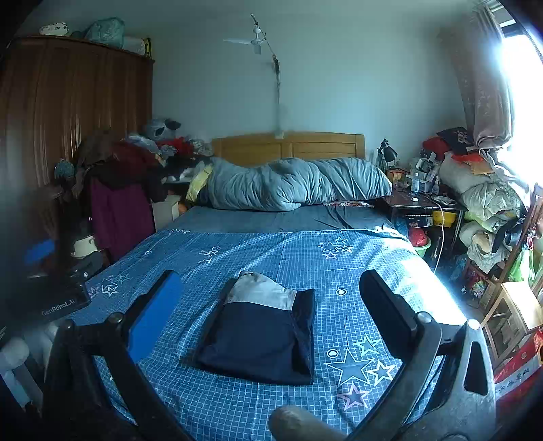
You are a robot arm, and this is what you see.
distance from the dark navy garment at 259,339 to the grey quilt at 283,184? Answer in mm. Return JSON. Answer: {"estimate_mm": 1002}
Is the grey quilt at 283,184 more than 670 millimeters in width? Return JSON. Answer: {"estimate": false}
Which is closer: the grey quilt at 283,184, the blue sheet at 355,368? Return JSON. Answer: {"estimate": "blue sheet"}
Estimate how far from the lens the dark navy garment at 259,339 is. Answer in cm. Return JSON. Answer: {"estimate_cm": 41.2}
